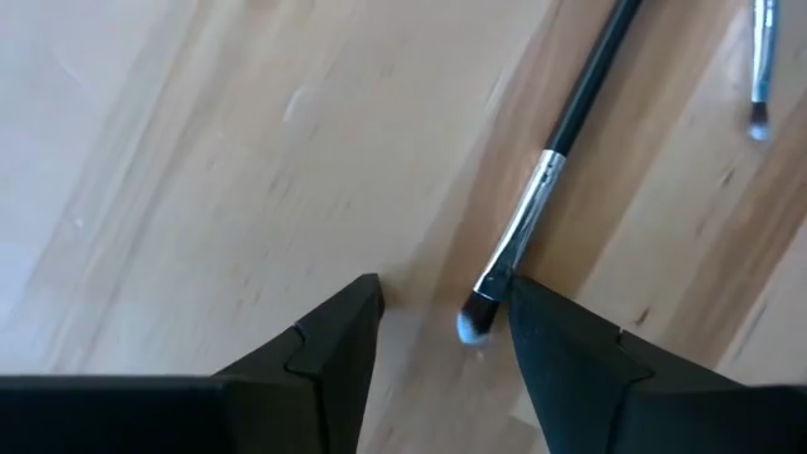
**What is the lateral distance, with direction, from the gripper tips to the paintbrush at pixel (x=544, y=189), in centimeters? Use a full sentence.**
With respect to the gripper tips, the lateral displacement of the paintbrush at pixel (x=544, y=189) is 2.4 cm to the right.

**what is distance of the paintbrush at pixel (x=544, y=189) to the camera
In centimeters, please. Use a full sentence.**
The distance from the camera to the paintbrush at pixel (x=544, y=189) comes out to 9.9 cm.

